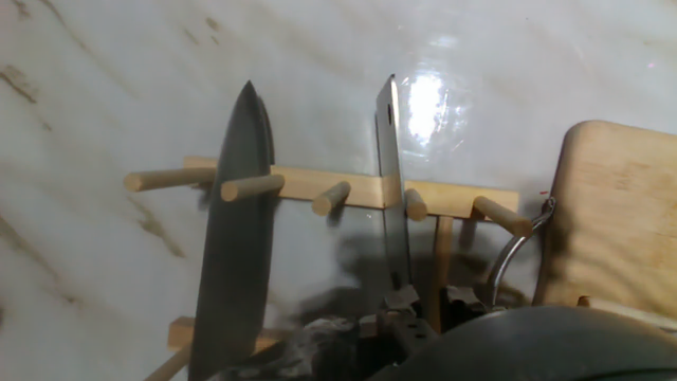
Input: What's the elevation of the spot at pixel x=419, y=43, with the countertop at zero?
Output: Its height is 0.0 cm.
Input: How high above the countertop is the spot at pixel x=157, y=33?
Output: It's 0.0 cm up.
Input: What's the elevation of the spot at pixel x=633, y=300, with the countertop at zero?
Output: It's 1.9 cm up.
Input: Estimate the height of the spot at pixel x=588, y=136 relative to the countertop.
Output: Its height is 2.0 cm.
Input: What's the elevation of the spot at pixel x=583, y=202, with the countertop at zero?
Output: It's 1.9 cm up.
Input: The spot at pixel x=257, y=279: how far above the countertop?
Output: It's 2.3 cm up.
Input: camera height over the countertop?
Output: It's 31.8 cm up.
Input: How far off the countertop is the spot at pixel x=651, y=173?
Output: It's 2.0 cm up.
